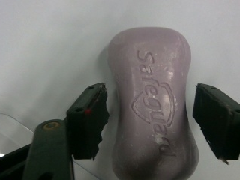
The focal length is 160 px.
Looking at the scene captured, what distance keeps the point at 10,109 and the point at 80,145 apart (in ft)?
0.260

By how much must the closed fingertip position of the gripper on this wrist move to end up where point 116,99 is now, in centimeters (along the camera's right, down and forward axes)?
(-2.3, -0.1, 0.5)

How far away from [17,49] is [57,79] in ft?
0.120

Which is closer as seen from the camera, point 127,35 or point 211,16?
point 127,35

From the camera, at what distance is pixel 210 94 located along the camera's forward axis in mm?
77

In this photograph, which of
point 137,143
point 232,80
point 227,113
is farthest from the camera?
point 232,80

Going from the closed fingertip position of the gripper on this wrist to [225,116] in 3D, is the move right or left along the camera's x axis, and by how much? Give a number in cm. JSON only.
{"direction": "right", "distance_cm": 2.4}

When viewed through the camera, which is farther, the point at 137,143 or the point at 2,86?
the point at 2,86

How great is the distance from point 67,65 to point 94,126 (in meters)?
0.063

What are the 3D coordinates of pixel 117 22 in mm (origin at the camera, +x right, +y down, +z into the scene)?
(-1, -50, 122)

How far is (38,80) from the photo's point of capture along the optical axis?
0.401 feet

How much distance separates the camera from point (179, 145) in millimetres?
83

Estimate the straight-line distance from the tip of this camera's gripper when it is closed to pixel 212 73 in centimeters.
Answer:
5.2

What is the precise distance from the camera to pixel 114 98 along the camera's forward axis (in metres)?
0.117

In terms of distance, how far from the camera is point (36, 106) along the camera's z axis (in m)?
0.121

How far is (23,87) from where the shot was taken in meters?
0.123

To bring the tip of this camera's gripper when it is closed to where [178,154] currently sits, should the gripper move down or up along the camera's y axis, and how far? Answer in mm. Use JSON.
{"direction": "down", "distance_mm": 26}

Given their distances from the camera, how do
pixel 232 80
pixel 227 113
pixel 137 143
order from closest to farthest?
pixel 227 113 < pixel 137 143 < pixel 232 80

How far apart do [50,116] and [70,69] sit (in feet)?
0.118

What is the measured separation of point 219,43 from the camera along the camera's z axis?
0.116m

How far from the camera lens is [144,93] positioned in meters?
0.088

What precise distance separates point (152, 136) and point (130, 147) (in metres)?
0.013

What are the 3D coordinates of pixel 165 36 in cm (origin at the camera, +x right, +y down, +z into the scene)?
(2.7, -3.1, 9.4)

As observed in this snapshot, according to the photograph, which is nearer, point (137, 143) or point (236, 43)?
point (137, 143)

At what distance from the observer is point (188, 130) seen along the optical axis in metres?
0.078

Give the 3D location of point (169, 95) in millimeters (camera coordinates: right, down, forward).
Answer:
(27, 3, 87)

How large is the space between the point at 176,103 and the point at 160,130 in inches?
0.66
